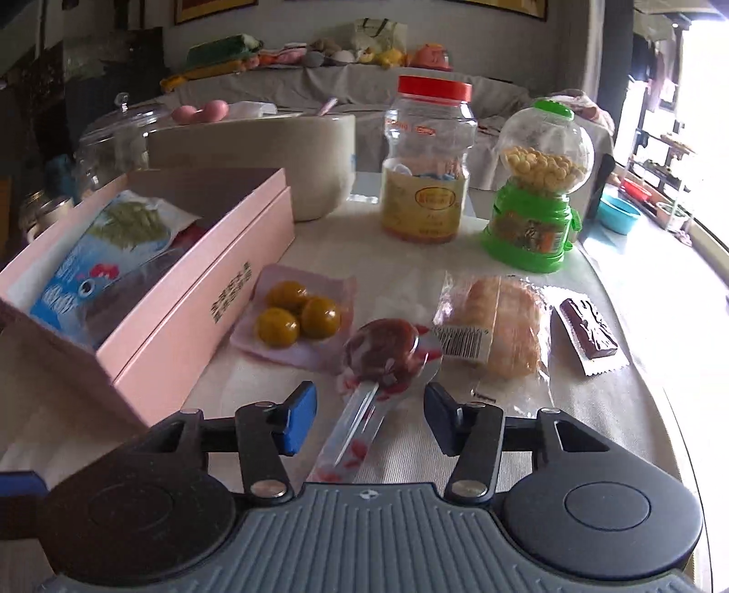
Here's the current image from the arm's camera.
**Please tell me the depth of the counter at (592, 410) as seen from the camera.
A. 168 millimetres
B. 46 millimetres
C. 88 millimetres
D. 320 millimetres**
A

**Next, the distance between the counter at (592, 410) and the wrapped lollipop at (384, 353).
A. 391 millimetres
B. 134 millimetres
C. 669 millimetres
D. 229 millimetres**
B

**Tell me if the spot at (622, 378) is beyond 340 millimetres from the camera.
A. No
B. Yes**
A

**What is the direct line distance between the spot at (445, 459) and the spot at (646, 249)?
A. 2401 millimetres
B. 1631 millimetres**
A

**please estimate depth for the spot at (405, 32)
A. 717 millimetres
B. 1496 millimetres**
B

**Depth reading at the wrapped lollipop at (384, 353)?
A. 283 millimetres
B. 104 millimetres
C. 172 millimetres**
C

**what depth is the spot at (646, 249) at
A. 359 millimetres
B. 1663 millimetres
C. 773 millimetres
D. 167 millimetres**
B

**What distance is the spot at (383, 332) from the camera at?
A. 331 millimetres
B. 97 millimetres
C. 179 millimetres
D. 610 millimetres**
C

